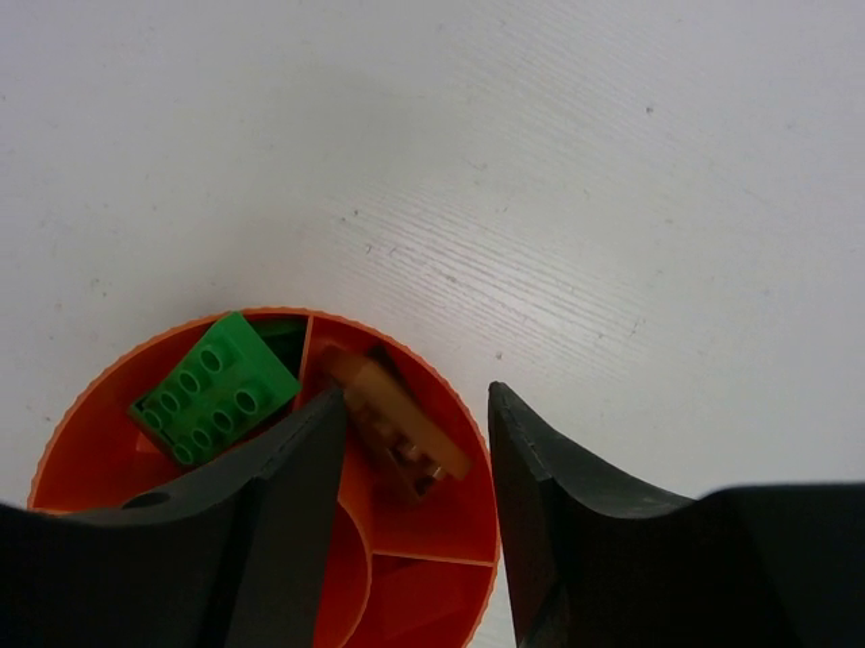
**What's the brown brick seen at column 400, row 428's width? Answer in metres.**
Roughly 0.023 m.

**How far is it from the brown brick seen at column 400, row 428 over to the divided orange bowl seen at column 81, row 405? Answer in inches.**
Roughly 3.9 in.

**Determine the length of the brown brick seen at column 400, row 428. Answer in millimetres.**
Roughly 57 mm.

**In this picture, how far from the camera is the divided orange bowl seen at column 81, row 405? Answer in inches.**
Roughly 6.4 in.

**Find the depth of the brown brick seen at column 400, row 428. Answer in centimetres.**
Roughly 18.0 cm.

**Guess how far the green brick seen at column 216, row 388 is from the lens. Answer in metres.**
Roughly 0.165 m.

